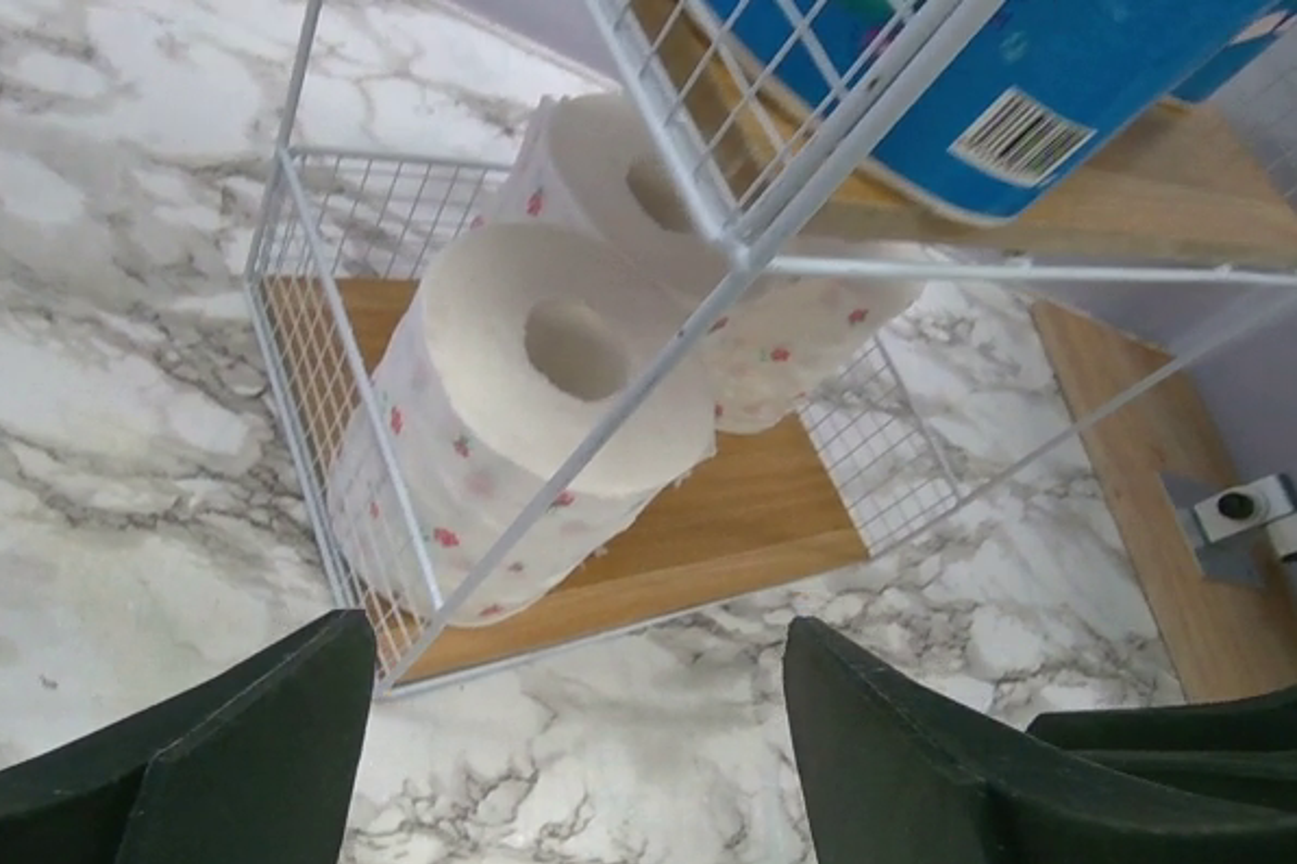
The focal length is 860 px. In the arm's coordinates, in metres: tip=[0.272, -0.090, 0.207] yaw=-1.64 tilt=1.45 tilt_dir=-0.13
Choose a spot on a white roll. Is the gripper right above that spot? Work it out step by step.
White roll: at (529, 325)
Where the gripper would land: (320, 849)
Offset right in the image: about 0.014 m
Offset up in the image: about 0.144 m
Image right, in the arm's axes = (cos(yaw), sin(yaw)) = (cos(-1.64), sin(-1.64)) = (-0.069, -0.998)
Image up, in the arm's axes = (-sin(yaw), cos(yaw)) = (0.998, -0.069)
Move = offset right * image right + offset up * image up = 0.014 * (-0.069, -0.998) + 0.144 * (0.998, -0.069) = (0.143, -0.024) m
Goal = tip + move = (0.272, -0.090) + (0.143, -0.024) = (0.415, -0.114) m
Distance to move = sqrt(0.143^2 + (-0.024)^2) = 0.145 m
Lined up (within 0.02 m)? 0.145 >= 0.02, so no
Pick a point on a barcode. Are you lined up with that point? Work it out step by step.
Barcode: at (1019, 140)
Where the gripper would land: (320, 849)
Offset right in the image: about 0.048 m
Offset up in the image: about 0.075 m
Image right, in the arm's axes = (cos(yaw), sin(yaw)) = (cos(-1.64), sin(-1.64)) = (-0.069, -0.998)
Image up, in the arm's axes = (-sin(yaw), cos(yaw)) = (0.998, -0.069)
Move = offset right * image right + offset up * image up = 0.048 * (-0.069, -0.998) + 0.075 * (0.998, -0.069) = (0.072, -0.053) m
Goal = tip + move = (0.272, -0.090) + (0.072, -0.053) = (0.344, -0.143) m
Distance to move = sqrt(0.072^2 + (-0.053)^2) = 0.089 m
Lined up (within 0.02 m)? 0.089 >= 0.02, so no
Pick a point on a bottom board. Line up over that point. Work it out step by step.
Bottom board: at (758, 521)
Where the gripper would land: (320, 849)
Offset right in the image: about 0.193 m
Offset up in the image: about 0.184 m
Image right, in the arm's axes = (cos(yaw), sin(yaw)) = (cos(-1.64), sin(-1.64)) = (-0.069, -0.998)
Image up, in the arm's axes = (-sin(yaw), cos(yaw)) = (0.998, -0.069)
Move = offset right * image right + offset up * image up = 0.193 * (-0.069, -0.998) + 0.184 * (0.998, -0.069) = (0.170, -0.205) m
Goal = tip + move = (0.272, -0.090) + (0.170, -0.205) = (0.442, -0.295) m
Distance to move = sqrt(0.170^2 + (-0.205)^2) = 0.266 m
Lined up already (within 0.02 m)? 0.266 >= 0.02, so no
